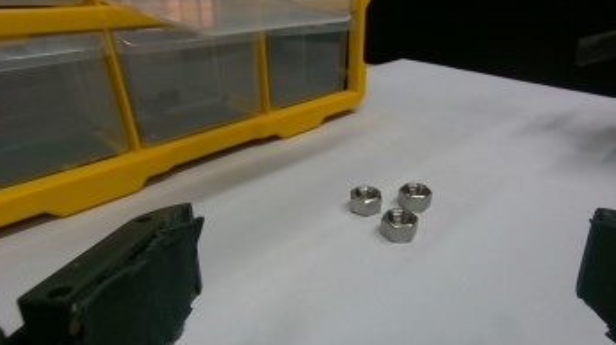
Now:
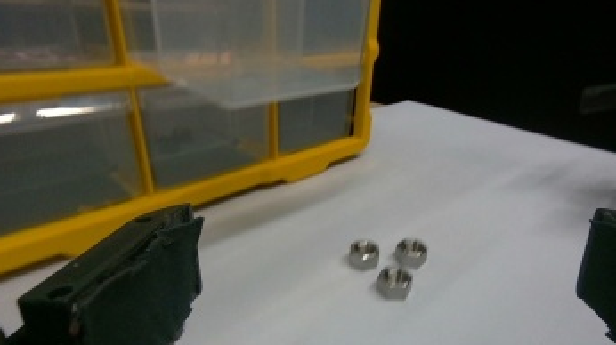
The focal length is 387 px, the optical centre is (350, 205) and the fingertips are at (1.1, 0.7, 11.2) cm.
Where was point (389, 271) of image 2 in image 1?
[393, 212]
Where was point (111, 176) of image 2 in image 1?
[93, 135]
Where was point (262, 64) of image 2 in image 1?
[247, 5]
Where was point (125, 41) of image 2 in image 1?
out of view
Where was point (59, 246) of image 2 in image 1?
[44, 205]
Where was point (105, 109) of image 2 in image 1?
[78, 50]
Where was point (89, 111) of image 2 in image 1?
[61, 52]
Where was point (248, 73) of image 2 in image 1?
[231, 10]
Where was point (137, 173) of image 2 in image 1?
[121, 127]
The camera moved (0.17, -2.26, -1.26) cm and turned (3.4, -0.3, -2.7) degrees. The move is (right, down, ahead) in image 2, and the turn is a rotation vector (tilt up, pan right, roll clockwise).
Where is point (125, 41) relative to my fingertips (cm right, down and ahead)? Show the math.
Same point in image 1: out of view, so can't triangulate
Estimated depth ≈ 24.6 cm
Right of the camera ≈ -14.5 cm
Down from the camera ≈ -10.6 cm
From the fingertips = (right, down, depth) - fingertips = (-14.5, -10.6, 24.6) - (1.1, 0.7, 11.2) = (-15.6, -11.3, 13.4) cm
Would closing now pinch that exact spot? no
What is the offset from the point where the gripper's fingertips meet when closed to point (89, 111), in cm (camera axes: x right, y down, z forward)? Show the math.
Same point in image 1: (61, 52)
Lens distortion: small
Without the rotation = (61, 52) rotated by (-3.4, 0.3, 2.7) degrees = (77, 66)
Parallax in y = 66 - 111 = -45 px
Pixels from centre = 66 - 205 = -139 px
Depth = (focal length * move down - pixels from centre * move ahead) / parallax = (387 * (-2.26) - (-139) * (-1.26)) / (-45) = (-874.62 - 175.14) / (-45) = -1049.76 / (-45) = 23.3 cm
Right of the camera ≈ -15.9 cm
Down from the camera ≈ -5.8 cm
From the fingertips = (right, down, depth) - fingertips = (-15.9, -5.8, 23.3) - (1.1, 0.7, 11.2) = (-17.0, -6.5, 12.1) cm
Would closing now pinch that exact spot? no
